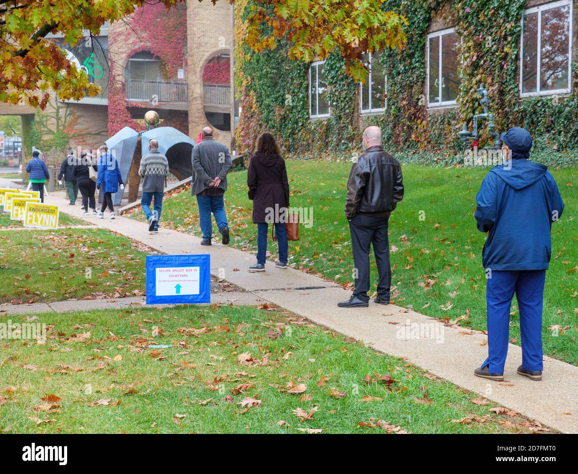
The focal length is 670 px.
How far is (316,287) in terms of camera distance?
9242 millimetres

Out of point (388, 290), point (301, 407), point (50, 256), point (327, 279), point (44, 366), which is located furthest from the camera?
point (50, 256)

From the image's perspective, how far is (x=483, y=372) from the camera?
5395 millimetres

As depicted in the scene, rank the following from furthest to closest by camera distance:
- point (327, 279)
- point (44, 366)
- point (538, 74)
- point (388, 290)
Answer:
point (538, 74) > point (327, 279) > point (388, 290) > point (44, 366)

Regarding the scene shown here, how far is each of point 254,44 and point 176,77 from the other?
31944mm

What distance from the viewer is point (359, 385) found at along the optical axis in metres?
5.14

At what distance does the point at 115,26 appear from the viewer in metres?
39.6

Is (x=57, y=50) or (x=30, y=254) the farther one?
(x=30, y=254)

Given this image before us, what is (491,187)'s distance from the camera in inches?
207

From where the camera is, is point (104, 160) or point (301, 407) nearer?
point (301, 407)

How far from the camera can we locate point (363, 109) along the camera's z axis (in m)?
22.3

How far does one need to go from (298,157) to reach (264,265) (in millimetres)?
15343

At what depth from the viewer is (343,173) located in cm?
1848

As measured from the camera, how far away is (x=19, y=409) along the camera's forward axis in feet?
15.1

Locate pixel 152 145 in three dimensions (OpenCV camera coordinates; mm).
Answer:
(-3032, -2022, 14953)

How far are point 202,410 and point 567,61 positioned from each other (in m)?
13.5

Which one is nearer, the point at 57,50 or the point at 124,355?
the point at 124,355

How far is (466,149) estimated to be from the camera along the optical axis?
1717 cm

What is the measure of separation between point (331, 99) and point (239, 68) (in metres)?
7.24

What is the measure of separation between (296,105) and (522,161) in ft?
69.2

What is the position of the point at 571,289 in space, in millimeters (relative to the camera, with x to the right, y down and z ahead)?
(3014, 565, 7203)

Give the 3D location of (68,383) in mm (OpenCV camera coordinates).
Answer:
(-1700, 1130, 5191)

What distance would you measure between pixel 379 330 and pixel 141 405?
297cm
